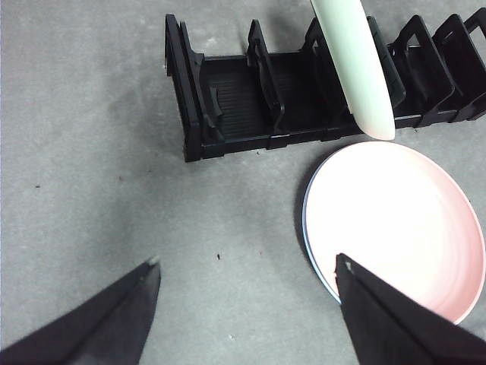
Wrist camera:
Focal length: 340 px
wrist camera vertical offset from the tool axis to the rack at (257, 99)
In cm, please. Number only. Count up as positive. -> +2.2
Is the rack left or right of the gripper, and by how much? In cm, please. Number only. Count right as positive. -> +0.8
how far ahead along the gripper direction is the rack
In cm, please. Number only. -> 30.5
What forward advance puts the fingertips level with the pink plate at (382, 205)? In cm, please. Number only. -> 25.5
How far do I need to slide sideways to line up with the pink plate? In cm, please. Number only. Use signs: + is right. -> +15.1
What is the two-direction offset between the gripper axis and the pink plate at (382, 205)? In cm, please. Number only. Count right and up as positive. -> [+15.1, -9.1]
